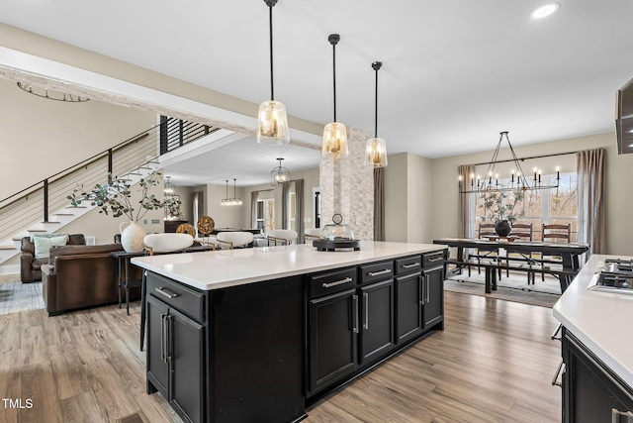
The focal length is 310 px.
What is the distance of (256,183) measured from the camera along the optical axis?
12477mm

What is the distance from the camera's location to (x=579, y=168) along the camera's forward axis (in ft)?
19.2

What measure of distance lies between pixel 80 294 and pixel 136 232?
1.03m

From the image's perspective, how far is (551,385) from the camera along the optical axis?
7.01ft

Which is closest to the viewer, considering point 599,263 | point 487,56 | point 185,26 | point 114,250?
point 599,263

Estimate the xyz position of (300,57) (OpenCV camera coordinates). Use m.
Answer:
(-0.16, -1.53, 3.10)

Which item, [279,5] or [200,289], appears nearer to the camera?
[200,289]

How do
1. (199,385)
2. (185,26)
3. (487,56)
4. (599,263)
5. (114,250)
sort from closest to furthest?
(199,385)
(599,263)
(185,26)
(487,56)
(114,250)

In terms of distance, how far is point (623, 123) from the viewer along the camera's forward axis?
70.0 inches

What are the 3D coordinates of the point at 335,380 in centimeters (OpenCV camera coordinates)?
(13, 111, 203)

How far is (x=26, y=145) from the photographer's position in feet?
22.9

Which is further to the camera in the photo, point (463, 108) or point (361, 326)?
point (463, 108)

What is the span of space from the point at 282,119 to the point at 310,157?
542 cm

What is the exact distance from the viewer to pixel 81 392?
207 centimetres

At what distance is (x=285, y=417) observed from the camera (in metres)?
1.75

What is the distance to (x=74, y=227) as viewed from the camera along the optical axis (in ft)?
22.9

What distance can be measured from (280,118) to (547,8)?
215 centimetres

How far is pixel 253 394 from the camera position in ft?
5.30

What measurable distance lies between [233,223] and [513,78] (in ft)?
39.0

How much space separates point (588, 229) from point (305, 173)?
7.13 m

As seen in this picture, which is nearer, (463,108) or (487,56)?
(487,56)

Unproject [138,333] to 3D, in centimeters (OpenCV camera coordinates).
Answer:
(-181, 124, 317)

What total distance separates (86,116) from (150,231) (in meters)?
3.25
